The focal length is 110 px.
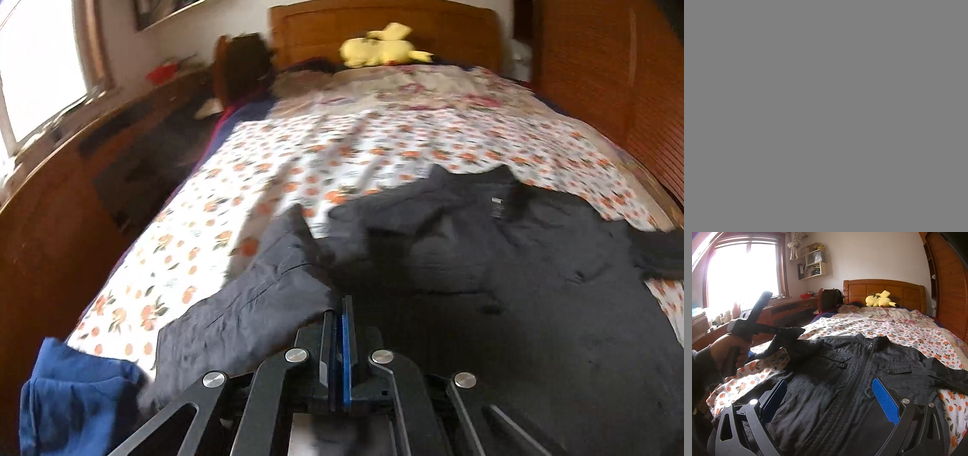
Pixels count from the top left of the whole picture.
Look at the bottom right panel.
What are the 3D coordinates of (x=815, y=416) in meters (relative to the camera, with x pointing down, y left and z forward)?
(0.146, 0.032, 0.193)

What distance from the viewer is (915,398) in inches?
7.05

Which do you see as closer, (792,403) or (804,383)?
(792,403)

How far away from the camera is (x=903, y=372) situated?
10.73 inches

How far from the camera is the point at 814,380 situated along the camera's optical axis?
0.301 meters

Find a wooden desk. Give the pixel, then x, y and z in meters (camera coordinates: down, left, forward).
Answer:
[788,307], at (-0.591, 0.597, 1.357)

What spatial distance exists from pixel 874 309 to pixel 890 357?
3.857ft

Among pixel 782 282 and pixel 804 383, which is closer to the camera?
pixel 804 383

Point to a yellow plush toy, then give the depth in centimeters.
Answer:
[880,300], 132.7 centimeters

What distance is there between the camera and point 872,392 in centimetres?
24.0

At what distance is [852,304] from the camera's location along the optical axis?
1586 millimetres

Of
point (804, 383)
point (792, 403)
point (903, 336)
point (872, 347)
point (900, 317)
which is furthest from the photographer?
point (900, 317)

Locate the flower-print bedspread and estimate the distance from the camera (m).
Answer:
(890, 328), 0.674 m

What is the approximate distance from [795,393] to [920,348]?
59.6 cm

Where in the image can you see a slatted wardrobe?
(950, 284)

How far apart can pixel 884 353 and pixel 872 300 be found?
1.299 meters

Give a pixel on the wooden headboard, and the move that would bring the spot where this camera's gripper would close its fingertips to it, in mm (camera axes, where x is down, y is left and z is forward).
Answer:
(883,287), offset (-1058, -880, 1237)

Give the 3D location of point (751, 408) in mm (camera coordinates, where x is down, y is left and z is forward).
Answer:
(45, 61, 55)

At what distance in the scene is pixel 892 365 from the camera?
0.317 m

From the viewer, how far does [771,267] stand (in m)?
1.291

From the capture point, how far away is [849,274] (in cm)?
159.0

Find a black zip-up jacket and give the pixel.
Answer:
(864, 366)

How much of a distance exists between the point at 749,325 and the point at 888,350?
47.8 cm
